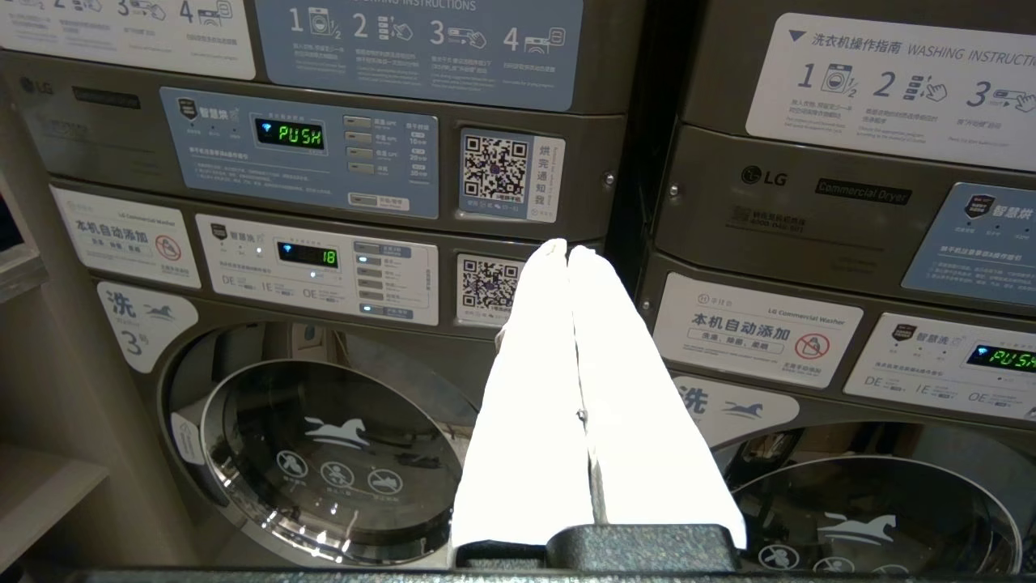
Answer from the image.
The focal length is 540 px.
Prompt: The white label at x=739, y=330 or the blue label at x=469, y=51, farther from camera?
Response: the white label

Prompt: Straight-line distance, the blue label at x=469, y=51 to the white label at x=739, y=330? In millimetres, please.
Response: roughly 382 millimeters

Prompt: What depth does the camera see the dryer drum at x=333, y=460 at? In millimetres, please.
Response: roughly 801 millimeters

